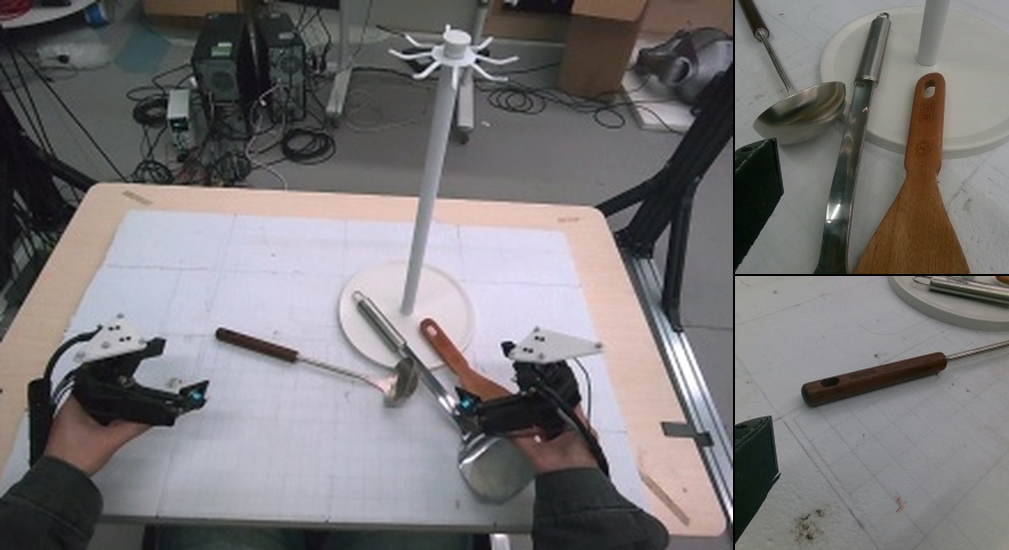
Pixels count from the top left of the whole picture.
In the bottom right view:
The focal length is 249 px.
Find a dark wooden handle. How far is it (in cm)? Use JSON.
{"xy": [873, 379], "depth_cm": 20.0}
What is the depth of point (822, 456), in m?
0.170
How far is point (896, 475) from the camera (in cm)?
16.6
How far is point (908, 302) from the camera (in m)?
0.293
